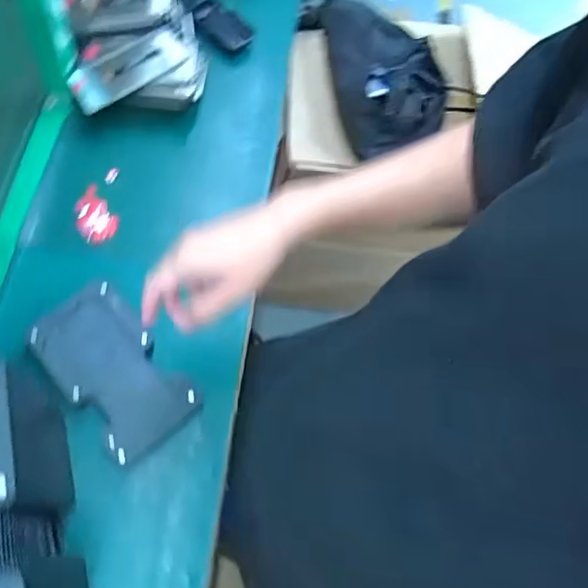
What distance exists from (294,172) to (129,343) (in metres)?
0.37

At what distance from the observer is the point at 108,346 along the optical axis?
0.64m

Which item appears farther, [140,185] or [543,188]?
[140,185]

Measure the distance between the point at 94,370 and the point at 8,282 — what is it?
0.560 ft

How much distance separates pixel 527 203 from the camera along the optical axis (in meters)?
0.30

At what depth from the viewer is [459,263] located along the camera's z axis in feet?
1.11

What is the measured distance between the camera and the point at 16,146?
81.5 centimetres

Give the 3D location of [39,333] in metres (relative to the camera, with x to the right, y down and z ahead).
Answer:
(-0.291, 0.046, 0.621)

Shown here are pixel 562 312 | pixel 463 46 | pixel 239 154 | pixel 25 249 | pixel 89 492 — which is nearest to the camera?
pixel 562 312

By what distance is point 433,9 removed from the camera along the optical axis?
2120 mm

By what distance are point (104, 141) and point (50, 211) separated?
12.3 centimetres

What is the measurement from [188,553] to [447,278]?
17.34 inches

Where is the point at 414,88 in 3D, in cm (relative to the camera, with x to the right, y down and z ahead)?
(16.7, -30.0, 84.4)

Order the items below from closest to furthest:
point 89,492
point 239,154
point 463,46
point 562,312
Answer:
point 562,312 < point 89,492 < point 239,154 < point 463,46

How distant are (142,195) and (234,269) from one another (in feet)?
1.09

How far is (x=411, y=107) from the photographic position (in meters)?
0.83

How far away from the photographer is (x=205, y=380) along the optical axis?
661 millimetres

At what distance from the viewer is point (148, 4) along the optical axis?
0.75 metres

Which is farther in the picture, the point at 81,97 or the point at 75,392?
the point at 81,97

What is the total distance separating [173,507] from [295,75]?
0.61 metres

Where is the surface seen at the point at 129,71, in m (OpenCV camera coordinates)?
(-0.226, -0.306, 0.730)

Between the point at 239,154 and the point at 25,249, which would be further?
the point at 239,154

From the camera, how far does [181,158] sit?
2.489 ft
